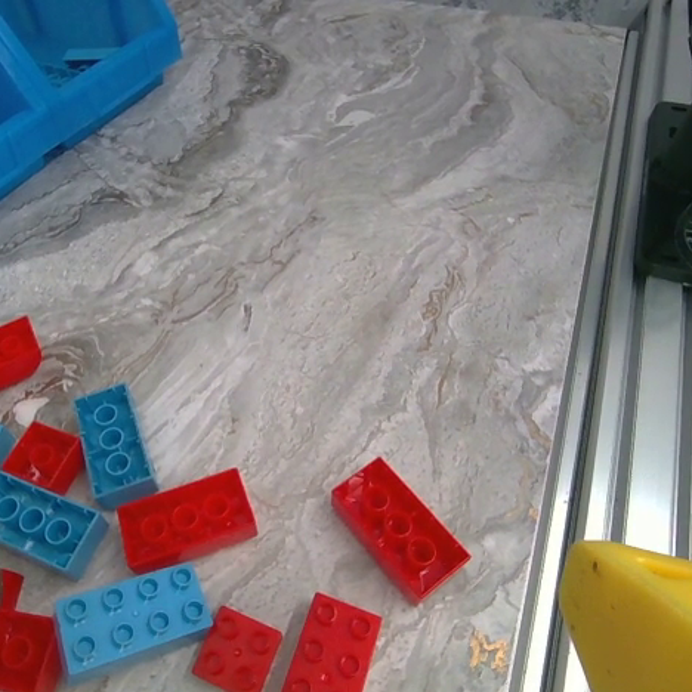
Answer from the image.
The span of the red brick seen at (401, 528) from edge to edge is 1.4 in.
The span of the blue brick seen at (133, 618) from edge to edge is 1.2 in.
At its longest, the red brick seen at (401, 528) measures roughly 2.5 in.
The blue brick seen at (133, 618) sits 9.9 in from the camera.
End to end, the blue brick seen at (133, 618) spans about 2.5 in.
